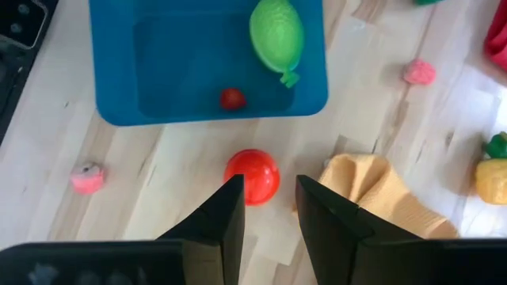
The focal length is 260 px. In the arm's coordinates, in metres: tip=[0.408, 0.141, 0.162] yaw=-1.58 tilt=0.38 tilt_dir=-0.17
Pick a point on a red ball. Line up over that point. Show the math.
Red ball: pixel (253, 176)
Going straight down, the gripper lands at: (254, 164)
Error right in the image ≈ -0.001 m
Error up in the image ≈ -0.011 m
Image right, in the arm's axes = (cos(yaw), sin(yaw)) = (cos(-1.58), sin(-1.58)) = (-0.009, -1.000)
Image up, in the arm's axes = (-sin(yaw), cos(yaw)) = (1.000, -0.009)
Move = error right · image right + error up · image up = -0.001 · (-0.009, -1.000) + (-0.011) · (1.000, -0.009) = (-0.011, 0.001) m
New position = tip + move = (0.408, 0.141) + (-0.011, 0.001) = (0.397, 0.142) m
Distance to move = √((-0.011)² + 0.001²) = 0.011 m
Already lined up (within 0.02 m)? 0.011 < 0.02, so yes
